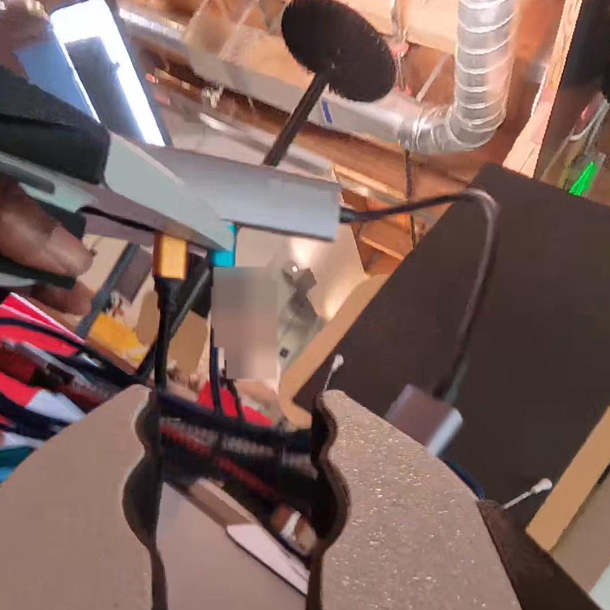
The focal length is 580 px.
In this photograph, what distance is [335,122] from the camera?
4.160m

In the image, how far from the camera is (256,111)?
5129 mm

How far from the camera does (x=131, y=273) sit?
2.638 m

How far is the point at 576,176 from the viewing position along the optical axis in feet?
12.897

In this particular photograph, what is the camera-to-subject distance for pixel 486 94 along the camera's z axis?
10.470ft

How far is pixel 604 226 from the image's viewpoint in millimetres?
792

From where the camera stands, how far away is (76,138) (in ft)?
0.515

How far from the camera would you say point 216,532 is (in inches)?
22.54
